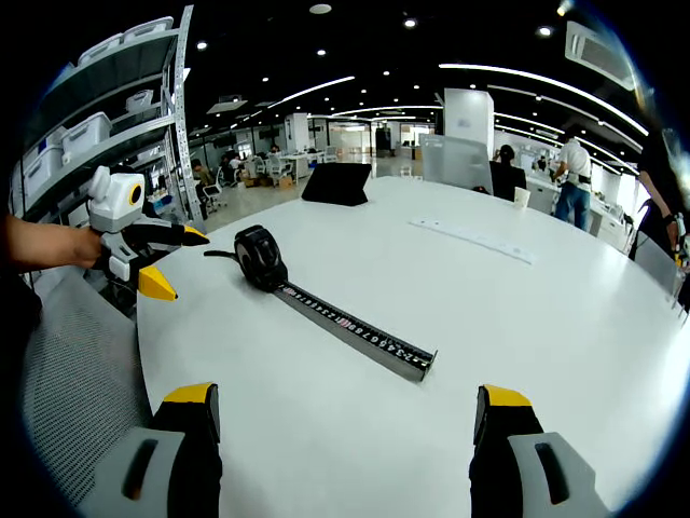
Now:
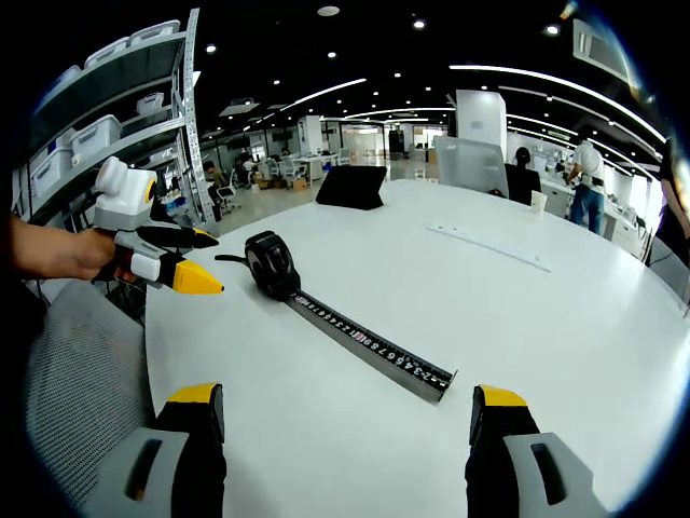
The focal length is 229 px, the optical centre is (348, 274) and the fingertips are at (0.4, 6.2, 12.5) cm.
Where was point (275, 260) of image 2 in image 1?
[264, 253]
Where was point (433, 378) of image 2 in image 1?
[415, 358]
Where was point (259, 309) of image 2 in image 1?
[247, 301]
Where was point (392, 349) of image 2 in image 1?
[376, 333]
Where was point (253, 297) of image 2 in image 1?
[242, 289]
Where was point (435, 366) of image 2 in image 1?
[416, 347]
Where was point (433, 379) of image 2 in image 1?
[415, 359]
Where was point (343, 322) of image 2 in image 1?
[329, 309]
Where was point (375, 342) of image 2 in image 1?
[359, 327]
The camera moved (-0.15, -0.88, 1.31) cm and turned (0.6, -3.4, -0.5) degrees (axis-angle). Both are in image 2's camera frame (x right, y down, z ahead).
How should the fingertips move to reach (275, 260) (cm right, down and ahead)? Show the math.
Same point in image 1: (264, 253)
Lens distortion: small
Corrected for the turn = (264, 253) rotated by (-0.6, 3.4, 0.5) degrees = (279, 255)
Parallax in y = 255 − 260 = -5 px, too small to triangulate
Depth ≈ 28.5 cm
Right of the camera ≈ -9.4 cm
Down from the camera ≈ -1.8 cm
From the fingertips = (right, down, depth) − fingertips = (-9.4, -1.8, 28.5) − (0.4, 6.2, 12.5) = (-9.8, -8.0, 16.0) cm
Between the fingers? no
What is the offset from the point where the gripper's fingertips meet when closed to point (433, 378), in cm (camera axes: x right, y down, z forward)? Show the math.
Same point in image 1: (415, 358)
Lens distortion: too large to triangulate
Depth ≈ 17.4 cm
Right of the camera ≈ 7.4 cm
Down from the camera ≈ 8.9 cm
From the fingertips = (right, down, depth) − fingertips = (7.4, 8.9, 17.4) − (0.4, 6.2, 12.5) = (7.0, 2.7, 4.9) cm
Between the fingers? no
